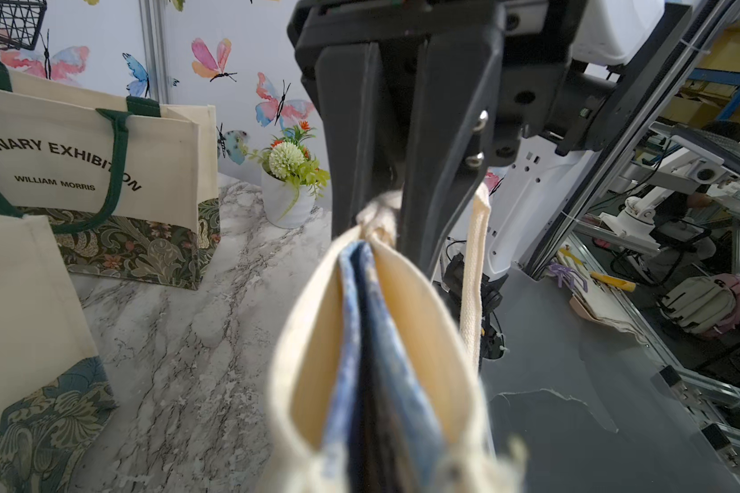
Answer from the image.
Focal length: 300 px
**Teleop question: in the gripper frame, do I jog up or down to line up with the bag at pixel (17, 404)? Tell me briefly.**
Shift down.

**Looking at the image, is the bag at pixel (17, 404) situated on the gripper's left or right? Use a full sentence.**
Relative to the gripper, the bag at pixel (17, 404) is on the left.

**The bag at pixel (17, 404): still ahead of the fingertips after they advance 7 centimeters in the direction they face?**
Yep.

